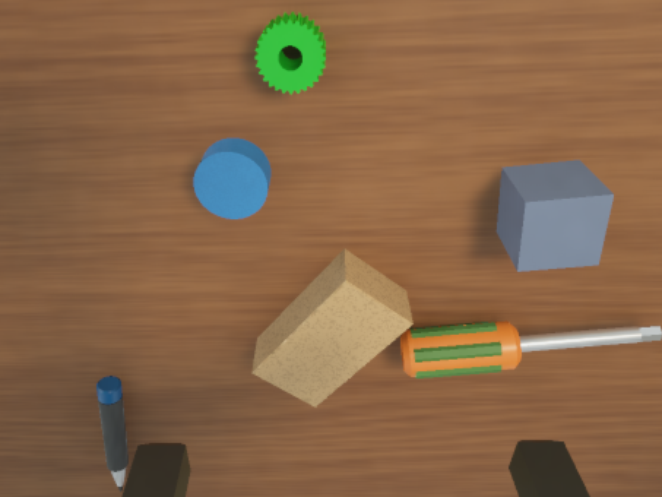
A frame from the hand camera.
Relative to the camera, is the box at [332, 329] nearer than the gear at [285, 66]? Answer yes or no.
No.
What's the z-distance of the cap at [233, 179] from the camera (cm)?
It's roughly 20.7 cm from the lens.
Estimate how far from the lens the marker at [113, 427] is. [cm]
29.3 cm.
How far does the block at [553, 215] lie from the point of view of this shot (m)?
0.198 m from the camera.
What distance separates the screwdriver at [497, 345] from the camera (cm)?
The screwdriver at [497, 345] sits about 24.7 cm away.
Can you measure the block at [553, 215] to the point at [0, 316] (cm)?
About 26.7 cm apart.
